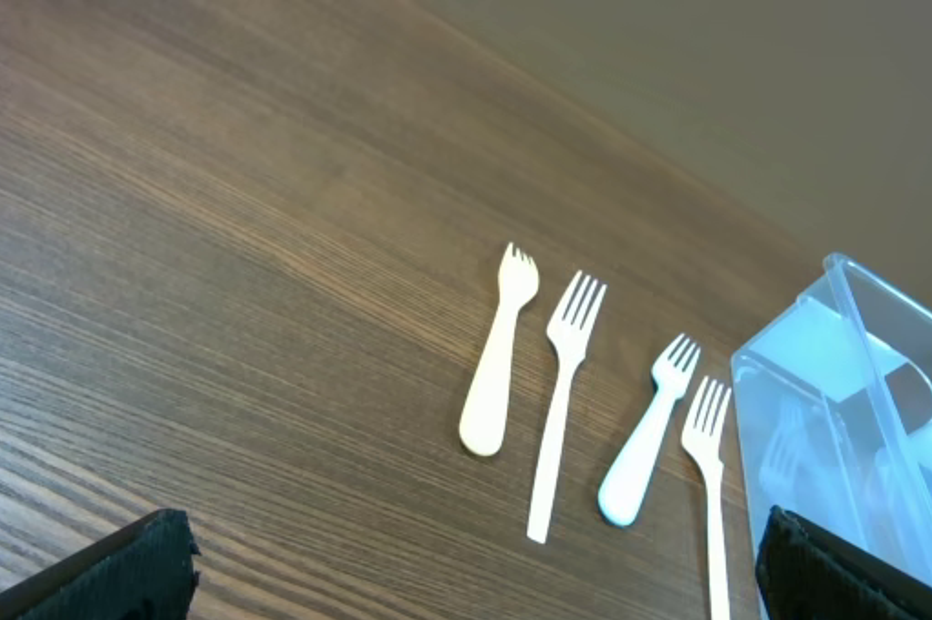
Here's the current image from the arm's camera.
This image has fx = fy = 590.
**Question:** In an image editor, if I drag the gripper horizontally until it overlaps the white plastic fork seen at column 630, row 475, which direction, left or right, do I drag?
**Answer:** right

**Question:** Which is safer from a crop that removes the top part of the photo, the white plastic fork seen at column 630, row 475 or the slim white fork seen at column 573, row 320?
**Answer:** the white plastic fork

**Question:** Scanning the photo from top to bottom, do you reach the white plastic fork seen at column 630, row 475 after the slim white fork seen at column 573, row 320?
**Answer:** yes

